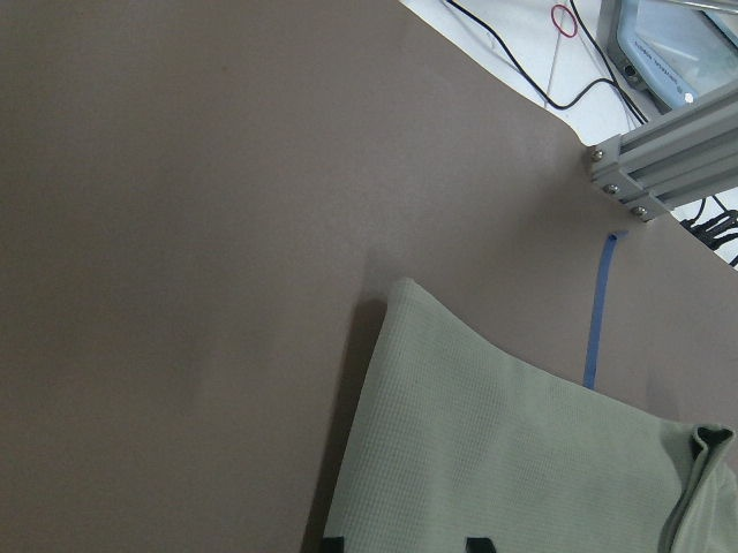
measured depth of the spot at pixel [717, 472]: 15.4in
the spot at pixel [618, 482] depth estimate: 13.3in
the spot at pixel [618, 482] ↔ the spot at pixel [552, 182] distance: 7.8in
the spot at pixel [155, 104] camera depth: 9.4in
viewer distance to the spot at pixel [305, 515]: 9.1in
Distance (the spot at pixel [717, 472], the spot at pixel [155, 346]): 15.8in
